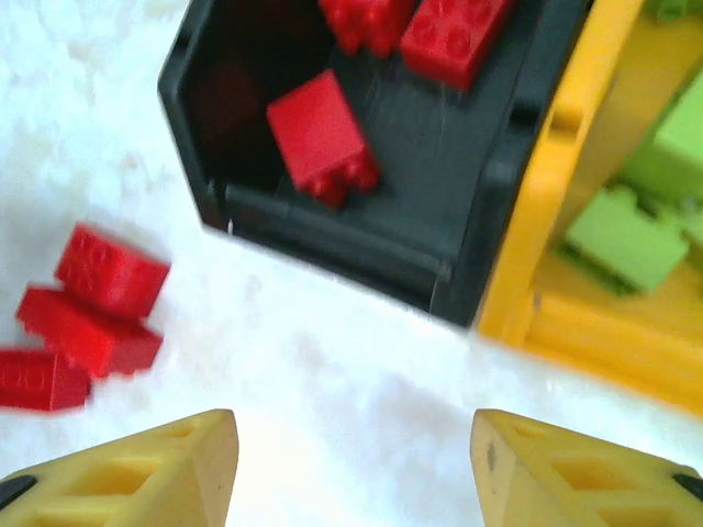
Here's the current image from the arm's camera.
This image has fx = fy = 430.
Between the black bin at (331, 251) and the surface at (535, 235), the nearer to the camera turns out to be the surface at (535, 235).
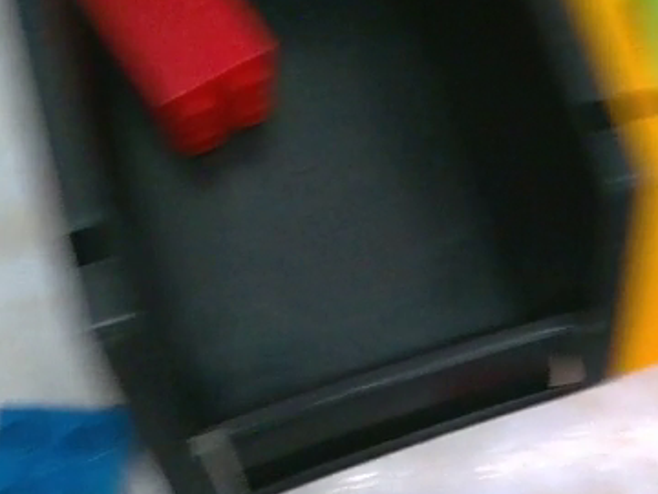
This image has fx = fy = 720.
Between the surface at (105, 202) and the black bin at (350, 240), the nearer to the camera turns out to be the surface at (105, 202).
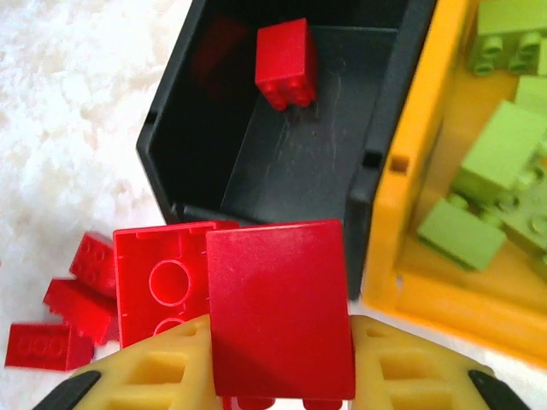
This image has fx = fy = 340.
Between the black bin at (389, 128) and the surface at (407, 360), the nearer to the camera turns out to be the surface at (407, 360).
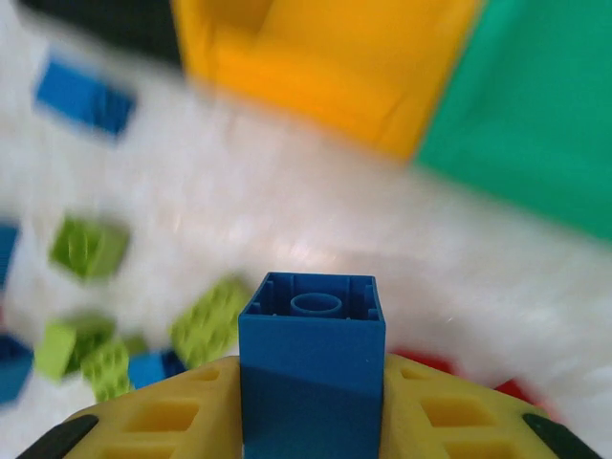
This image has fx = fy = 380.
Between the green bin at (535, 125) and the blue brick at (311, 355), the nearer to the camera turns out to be the blue brick.
